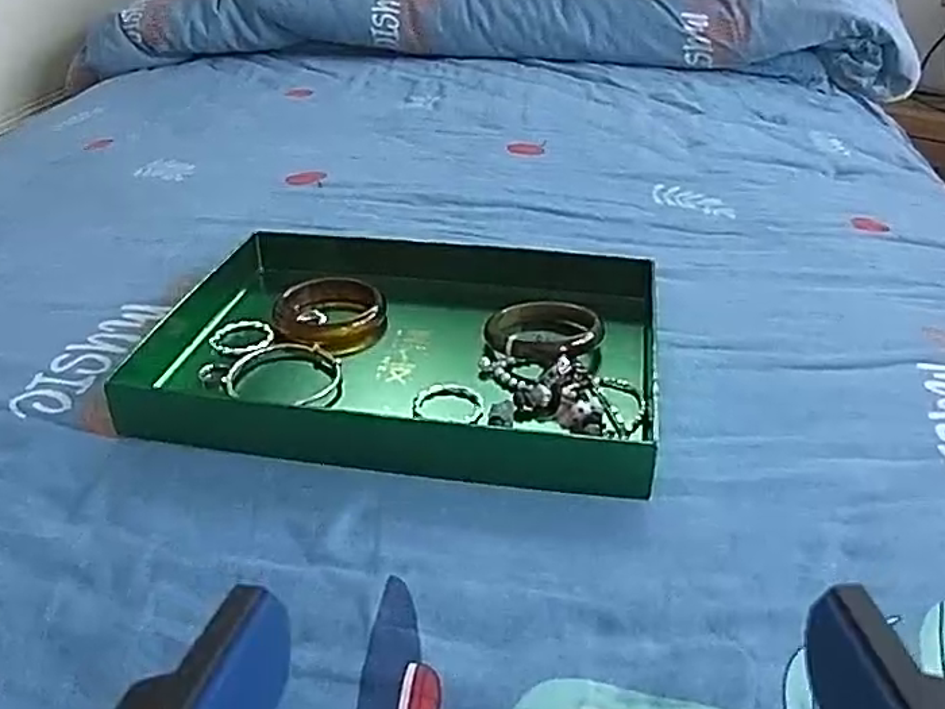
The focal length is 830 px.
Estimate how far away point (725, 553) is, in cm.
37.2
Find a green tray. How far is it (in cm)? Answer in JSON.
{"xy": [443, 291], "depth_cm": 58.1}
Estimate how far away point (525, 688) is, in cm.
30.7
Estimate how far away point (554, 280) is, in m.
0.58
